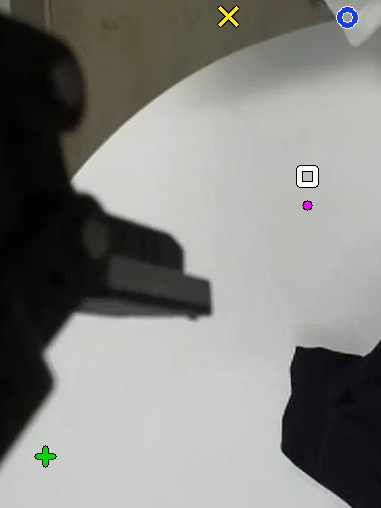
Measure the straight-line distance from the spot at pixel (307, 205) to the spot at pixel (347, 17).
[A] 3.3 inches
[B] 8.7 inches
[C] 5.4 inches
[C] 5.4 inches
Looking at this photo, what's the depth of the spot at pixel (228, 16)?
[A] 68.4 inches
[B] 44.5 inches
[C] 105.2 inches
[A] 68.4 inches
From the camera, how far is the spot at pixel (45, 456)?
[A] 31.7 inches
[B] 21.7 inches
[A] 31.7 inches
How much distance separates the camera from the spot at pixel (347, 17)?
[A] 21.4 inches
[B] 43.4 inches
[A] 21.4 inches
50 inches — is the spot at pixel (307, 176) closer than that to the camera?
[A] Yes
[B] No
[A] Yes
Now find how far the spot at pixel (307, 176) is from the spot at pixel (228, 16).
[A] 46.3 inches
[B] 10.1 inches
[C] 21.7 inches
[A] 46.3 inches
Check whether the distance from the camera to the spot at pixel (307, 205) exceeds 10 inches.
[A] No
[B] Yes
[B] Yes
